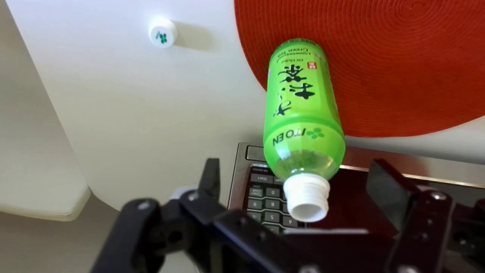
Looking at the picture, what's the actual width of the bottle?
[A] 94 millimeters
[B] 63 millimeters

B

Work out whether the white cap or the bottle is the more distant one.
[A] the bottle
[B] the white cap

B

